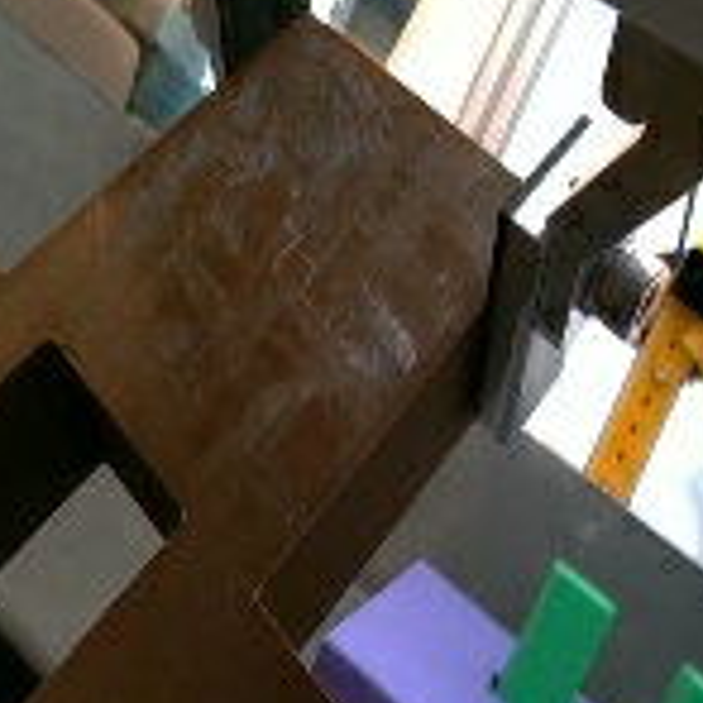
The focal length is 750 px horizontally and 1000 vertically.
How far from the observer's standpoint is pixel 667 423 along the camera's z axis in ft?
2.049

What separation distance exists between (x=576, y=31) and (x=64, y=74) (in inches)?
18.81

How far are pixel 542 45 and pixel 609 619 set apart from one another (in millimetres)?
526

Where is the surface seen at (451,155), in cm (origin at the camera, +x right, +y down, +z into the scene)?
(1.7, -2.5, 13.2)

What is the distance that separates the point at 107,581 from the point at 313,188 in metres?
0.249

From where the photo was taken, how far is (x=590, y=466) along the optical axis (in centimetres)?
61.8

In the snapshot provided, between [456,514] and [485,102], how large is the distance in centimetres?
34.7

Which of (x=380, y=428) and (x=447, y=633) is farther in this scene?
(x=447, y=633)

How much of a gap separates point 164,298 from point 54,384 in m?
0.022

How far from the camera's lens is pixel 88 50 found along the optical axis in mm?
1897

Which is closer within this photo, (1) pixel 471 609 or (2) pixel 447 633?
(2) pixel 447 633

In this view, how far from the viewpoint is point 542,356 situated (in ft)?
0.395

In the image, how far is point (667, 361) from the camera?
1.987 ft

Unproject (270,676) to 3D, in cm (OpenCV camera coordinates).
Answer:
(-1.0, 3.2, 9.4)

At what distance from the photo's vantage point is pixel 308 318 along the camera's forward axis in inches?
4.68

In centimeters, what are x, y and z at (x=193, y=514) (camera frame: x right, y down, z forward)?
(-2.2, 1.7, 10.4)

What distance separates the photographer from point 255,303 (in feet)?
0.395

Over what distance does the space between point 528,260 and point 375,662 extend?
0.203 meters

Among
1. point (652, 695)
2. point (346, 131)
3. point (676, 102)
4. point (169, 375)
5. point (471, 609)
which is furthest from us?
point (652, 695)

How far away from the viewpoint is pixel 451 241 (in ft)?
0.408

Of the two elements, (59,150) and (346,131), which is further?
(59,150)

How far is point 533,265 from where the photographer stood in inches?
4.21

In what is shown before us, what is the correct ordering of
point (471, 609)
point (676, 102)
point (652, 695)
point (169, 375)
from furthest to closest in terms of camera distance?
point (652, 695), point (471, 609), point (169, 375), point (676, 102)
